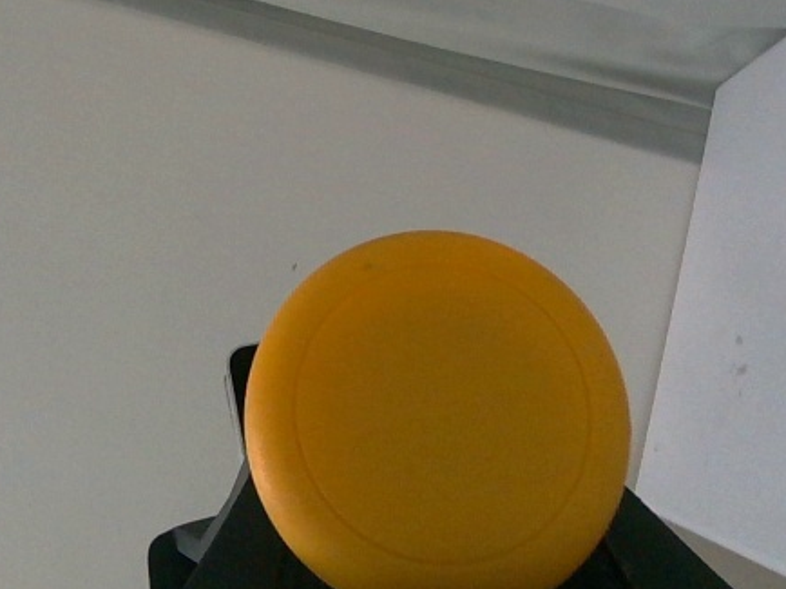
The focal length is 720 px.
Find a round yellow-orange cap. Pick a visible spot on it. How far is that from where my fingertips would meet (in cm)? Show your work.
Where the fingertips would meet: pixel (382, 415), depth ≈ 10.0 cm
Round yellow-orange cap: pixel (439, 417), depth ≈ 6.5 cm
Ahead = object depth - fingertip depth = 6.5 - 10.0 = -3.5 cm
Right of the fingertips ≈ 0.2 cm
Down from the fingertips ≈ -0.8 cm
Total distance = √(ahead² + right² + down²) = √((-3.5)² + 0.2² + (-0.8)²) = 3.6 cm
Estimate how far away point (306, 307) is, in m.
0.069
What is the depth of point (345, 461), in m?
0.064
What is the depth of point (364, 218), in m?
0.805
